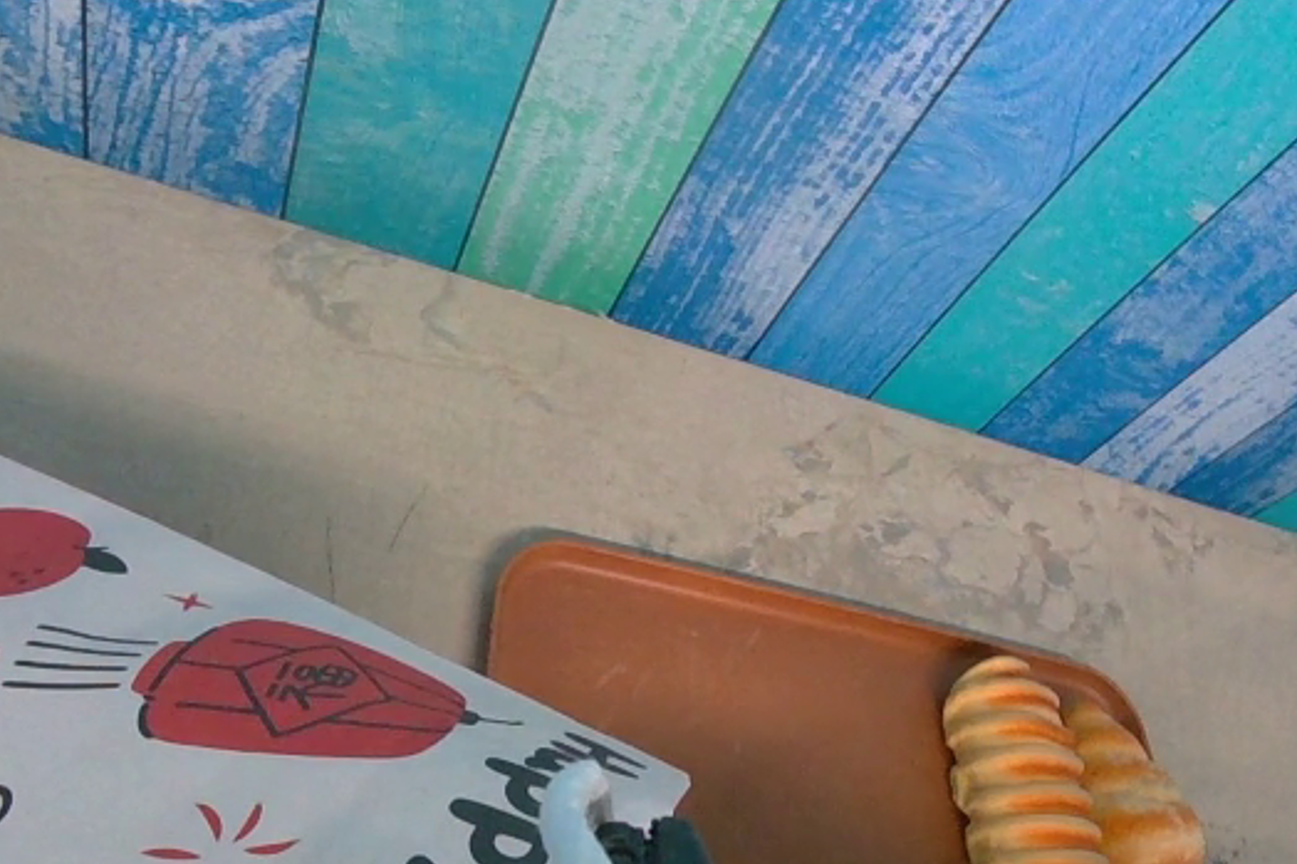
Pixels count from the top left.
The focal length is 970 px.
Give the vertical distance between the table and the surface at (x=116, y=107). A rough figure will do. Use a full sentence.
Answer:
Measured up from the table, the surface at (x=116, y=107) is at 2 cm.
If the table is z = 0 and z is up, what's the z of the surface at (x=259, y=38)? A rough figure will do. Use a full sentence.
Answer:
The surface at (x=259, y=38) is 8 cm above the table.
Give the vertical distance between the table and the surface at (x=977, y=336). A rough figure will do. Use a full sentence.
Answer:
Measured up from the table, the surface at (x=977, y=336) is at 5 cm.
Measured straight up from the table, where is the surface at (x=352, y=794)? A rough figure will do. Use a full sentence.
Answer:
Relative to the table, the height of the surface at (x=352, y=794) is 19 cm.
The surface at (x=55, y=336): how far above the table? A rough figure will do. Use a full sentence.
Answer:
The surface at (x=55, y=336) is 0 cm above the table.
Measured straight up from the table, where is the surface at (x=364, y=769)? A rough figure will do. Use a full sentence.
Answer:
Measured up from the table, the surface at (x=364, y=769) is at 19 cm.
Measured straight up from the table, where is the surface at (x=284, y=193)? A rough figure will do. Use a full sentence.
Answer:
The surface at (x=284, y=193) is 0 cm above the table.
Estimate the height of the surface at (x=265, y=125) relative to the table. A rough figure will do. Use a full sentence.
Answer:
The surface at (x=265, y=125) is 3 cm above the table.
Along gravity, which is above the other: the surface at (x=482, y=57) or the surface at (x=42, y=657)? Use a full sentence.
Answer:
The one that's higher is the surface at (x=42, y=657).
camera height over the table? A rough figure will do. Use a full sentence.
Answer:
The lens's height over the table is 37 cm.
